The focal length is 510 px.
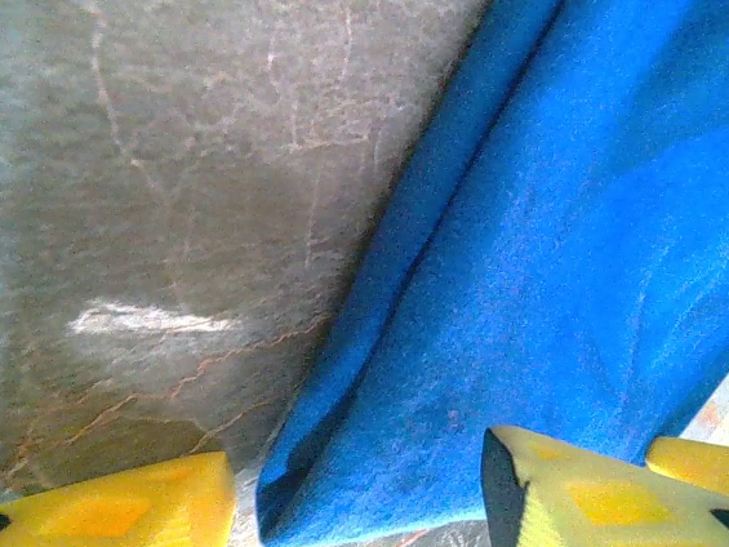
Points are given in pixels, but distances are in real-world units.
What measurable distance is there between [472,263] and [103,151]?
0.057m

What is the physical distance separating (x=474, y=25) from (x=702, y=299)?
16.7cm

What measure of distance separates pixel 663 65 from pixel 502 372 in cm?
7.3

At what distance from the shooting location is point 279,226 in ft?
0.238

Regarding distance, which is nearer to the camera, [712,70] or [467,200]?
[467,200]

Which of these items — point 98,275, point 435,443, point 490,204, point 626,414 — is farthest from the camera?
point 626,414

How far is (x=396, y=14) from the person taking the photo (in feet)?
0.219

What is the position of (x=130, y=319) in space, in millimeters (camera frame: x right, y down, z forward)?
(-31, 6, 65)

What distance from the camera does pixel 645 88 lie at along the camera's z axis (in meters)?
0.104

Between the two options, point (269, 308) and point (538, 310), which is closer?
point (269, 308)

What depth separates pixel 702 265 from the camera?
161mm

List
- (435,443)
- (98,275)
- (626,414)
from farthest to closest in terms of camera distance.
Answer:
1. (626,414)
2. (435,443)
3. (98,275)

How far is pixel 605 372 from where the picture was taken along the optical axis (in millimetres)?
155

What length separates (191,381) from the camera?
77mm

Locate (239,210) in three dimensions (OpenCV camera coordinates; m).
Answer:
(-0.017, -0.008, 0.067)

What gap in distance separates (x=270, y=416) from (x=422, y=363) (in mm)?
29

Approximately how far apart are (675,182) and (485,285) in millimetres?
76

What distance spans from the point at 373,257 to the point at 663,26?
72 millimetres

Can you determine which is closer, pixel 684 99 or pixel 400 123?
pixel 400 123

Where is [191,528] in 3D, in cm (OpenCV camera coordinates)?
(-2.4, 3.6, 7.1)

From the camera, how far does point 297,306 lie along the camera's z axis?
0.083 m

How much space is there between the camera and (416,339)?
8.9cm

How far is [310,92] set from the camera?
0.065 m
